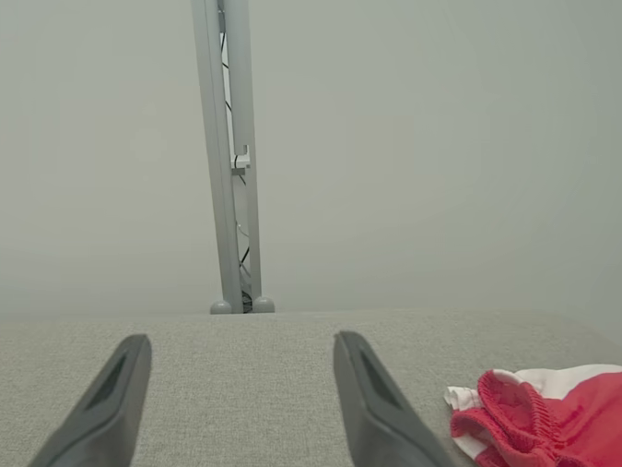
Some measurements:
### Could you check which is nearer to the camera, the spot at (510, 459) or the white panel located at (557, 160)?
The spot at (510, 459)

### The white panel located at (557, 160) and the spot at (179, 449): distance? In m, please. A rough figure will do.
0.71 m

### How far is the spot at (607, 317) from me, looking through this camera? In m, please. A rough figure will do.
0.87 m

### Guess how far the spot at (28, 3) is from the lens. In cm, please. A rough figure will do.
62 cm

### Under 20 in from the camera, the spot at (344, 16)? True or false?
False

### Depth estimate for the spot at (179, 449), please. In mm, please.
281 mm

